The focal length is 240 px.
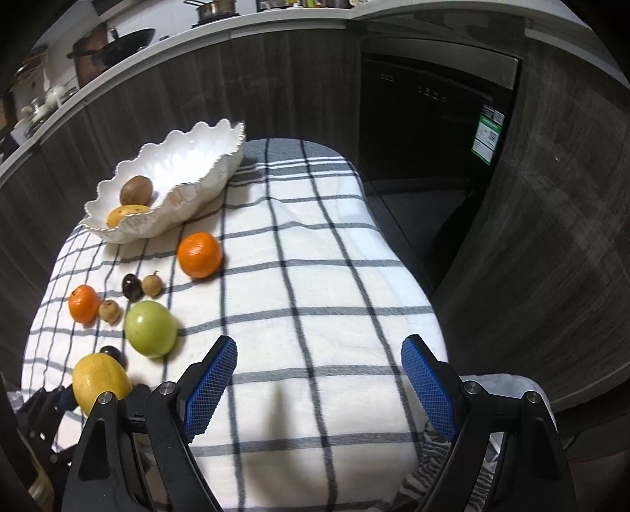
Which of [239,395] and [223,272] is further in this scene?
[223,272]

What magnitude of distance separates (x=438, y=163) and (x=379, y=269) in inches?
12.87

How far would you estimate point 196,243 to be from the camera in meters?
0.209

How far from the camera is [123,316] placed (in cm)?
19.9

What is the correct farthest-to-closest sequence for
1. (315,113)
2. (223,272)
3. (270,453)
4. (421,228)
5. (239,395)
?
(315,113), (421,228), (223,272), (239,395), (270,453)

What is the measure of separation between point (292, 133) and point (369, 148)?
28.0 centimetres

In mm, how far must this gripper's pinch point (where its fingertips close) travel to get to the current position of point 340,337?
58

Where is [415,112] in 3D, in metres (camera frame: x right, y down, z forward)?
(0.208, -0.339, 0.409)

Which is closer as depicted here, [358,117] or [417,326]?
[417,326]

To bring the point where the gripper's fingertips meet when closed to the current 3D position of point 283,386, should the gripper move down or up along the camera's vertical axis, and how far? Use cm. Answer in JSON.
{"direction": "down", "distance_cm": 4.7}

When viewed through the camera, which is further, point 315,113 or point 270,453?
point 315,113

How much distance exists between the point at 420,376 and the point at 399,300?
115 millimetres

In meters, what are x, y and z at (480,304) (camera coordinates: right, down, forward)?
(0.284, 0.059, 0.358)

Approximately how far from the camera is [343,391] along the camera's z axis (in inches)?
6.15

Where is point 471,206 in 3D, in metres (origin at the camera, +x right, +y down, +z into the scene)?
(0.257, -0.107, 0.340)

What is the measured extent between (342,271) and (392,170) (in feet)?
1.711

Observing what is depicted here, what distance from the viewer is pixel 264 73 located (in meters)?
0.573

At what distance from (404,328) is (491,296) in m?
0.257

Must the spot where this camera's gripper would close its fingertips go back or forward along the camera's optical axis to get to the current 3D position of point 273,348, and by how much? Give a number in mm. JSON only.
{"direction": "forward", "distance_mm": 51}

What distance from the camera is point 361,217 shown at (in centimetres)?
27.0

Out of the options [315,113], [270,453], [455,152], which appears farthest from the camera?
[315,113]

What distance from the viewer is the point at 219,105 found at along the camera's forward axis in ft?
2.057

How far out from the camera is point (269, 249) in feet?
0.801

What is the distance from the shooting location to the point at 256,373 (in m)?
0.168

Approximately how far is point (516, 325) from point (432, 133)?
1.231 ft

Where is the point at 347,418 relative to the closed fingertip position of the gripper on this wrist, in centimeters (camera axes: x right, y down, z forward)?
(1.9, 6.4, 1.5)

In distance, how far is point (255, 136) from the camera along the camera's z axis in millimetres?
751
